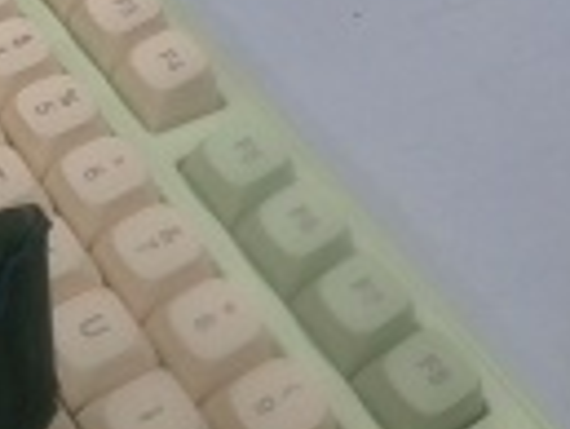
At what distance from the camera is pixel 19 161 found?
183 mm

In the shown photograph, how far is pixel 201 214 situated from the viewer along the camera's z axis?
18.8 centimetres

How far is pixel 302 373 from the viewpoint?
0.164 metres

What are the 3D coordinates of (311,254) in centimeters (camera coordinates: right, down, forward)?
(0.5, 0.7, 17.9)

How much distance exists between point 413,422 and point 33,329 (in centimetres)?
9.0

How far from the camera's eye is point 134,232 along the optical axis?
0.577 ft

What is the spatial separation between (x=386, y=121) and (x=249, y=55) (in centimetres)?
4.3

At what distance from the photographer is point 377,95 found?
27.6 cm

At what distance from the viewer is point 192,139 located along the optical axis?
7.93 inches

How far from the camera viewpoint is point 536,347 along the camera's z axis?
0.755ft

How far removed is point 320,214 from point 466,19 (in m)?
0.150

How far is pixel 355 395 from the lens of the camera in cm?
17.1

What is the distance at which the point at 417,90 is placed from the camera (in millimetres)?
281

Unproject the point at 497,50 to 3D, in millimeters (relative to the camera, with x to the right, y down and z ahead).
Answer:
(66, -51, 304)

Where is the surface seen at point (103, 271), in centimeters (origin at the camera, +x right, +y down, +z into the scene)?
(-3.3, 1.1, 17.4)
